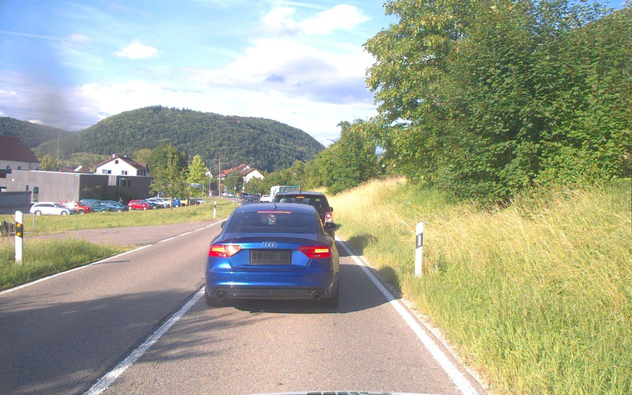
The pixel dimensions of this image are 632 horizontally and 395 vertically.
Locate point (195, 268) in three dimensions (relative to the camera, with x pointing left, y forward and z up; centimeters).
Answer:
(263, 1113, -149)

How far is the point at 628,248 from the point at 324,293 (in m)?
4.41

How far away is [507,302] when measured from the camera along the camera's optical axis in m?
6.71

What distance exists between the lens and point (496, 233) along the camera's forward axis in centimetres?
1144

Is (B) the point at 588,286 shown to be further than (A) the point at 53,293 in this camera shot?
No

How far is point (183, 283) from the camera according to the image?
9100 mm

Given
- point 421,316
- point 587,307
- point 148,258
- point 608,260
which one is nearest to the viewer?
point 587,307

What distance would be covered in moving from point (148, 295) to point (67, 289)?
58.4 inches

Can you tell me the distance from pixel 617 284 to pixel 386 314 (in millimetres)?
2770

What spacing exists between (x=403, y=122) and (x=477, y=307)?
2178 centimetres

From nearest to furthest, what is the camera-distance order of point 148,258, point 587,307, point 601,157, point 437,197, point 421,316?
1. point 587,307
2. point 421,316
3. point 148,258
4. point 601,157
5. point 437,197

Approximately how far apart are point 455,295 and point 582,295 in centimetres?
161

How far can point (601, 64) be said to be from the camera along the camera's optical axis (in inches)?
614

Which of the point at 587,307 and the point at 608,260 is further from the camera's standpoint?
the point at 608,260

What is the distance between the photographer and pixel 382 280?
32.7 feet

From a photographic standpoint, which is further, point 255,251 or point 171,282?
point 171,282

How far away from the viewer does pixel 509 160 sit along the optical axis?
692 inches

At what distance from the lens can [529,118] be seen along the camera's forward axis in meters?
15.5

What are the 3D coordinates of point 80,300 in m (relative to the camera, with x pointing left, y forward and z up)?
(3.39, 7.51, -1.43)

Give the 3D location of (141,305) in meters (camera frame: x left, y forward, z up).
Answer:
(2.46, 7.28, -1.45)

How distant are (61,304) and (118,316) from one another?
1123 mm

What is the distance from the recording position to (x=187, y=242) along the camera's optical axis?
17060 mm

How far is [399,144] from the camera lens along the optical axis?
26955 mm
